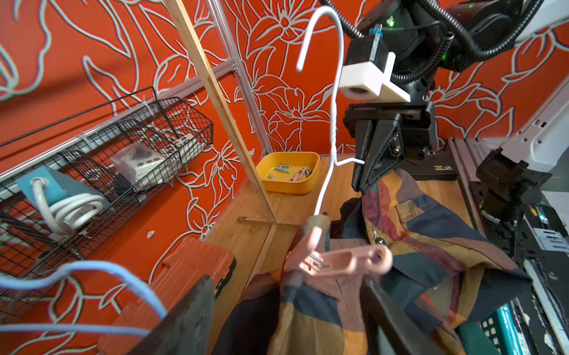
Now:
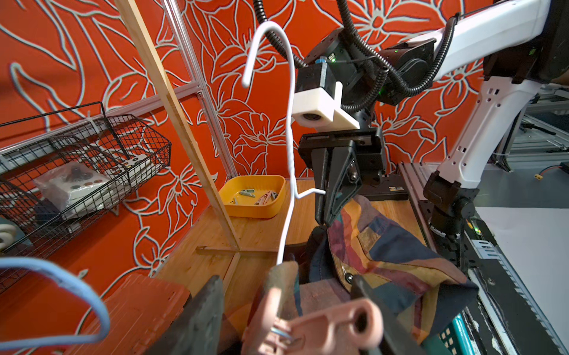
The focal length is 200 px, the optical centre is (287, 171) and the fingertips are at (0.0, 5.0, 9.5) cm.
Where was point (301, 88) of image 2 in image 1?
[350, 61]
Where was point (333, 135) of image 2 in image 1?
[380, 107]
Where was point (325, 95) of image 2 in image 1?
[374, 69]
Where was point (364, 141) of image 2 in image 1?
[413, 115]
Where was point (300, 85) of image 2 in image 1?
[349, 58]
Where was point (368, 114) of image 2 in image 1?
[425, 84]
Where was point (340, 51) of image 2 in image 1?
[400, 12]
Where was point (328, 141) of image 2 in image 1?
[374, 113]
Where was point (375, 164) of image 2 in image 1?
[422, 139]
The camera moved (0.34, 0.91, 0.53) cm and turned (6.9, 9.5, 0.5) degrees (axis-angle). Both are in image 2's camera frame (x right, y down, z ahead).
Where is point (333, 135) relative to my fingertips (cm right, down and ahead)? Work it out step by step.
In image 1: (380, 107)
Lens distortion: small
Without the rotation = (380, 107) rotated by (-6.9, -9.5, -0.5) degrees = (340, 135)
Disparity in x = 340 − 333 = 7 px, too small to triangulate
Depth by eye ≈ 24.0 cm
Right of the camera ≈ 5.5 cm
Down from the camera ≈ -4.0 cm
Offset = (right, down, depth) − fingertips = (5.5, -4.0, 24.0) − (0.0, 5.0, 9.5) = (5.5, -9.0, 14.5) cm
Between the fingers? no
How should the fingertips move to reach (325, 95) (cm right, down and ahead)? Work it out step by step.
In image 1: (374, 69)
Lens distortion: small, but non-square pixels can throw off triangulation
Depth by eye ≈ 17.6 cm
Right of the camera ≈ 3.3 cm
Down from the camera ≈ -6.3 cm
Offset = (right, down, depth) − fingertips = (3.3, -6.3, 17.6) − (0.0, 5.0, 9.5) = (3.3, -11.3, 8.1) cm
Between the fingers? no
